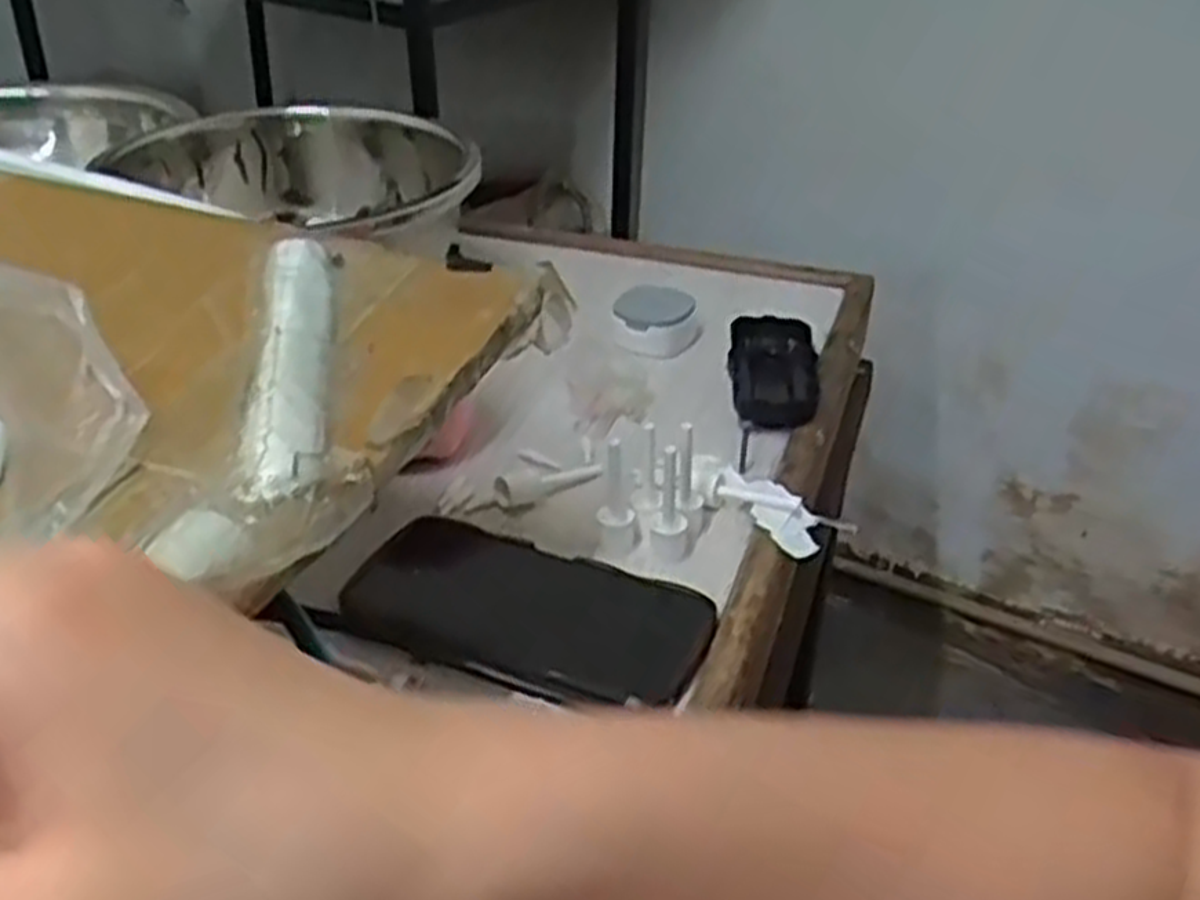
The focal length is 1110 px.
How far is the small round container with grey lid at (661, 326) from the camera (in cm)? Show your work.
Edges: (613, 321), (700, 321)
Actual size ≈ 6.0 cm
Size in pixels = 700 - 613 = 87 px
Distance = focal length * actual size / size in pixels = 1110 * 6.0 / 87 = 76.6 cm
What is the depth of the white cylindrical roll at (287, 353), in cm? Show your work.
Edges: (293, 238), (278, 497)
Actual size ≈ 9.6 cm
Size in pixels = sqrt((293 - 278)^2 + (497 - 238)^2) = 259 px
Distance = focal length * actual size / size in pixels = 1110 * 9.6 / 259 = 41.1 cm
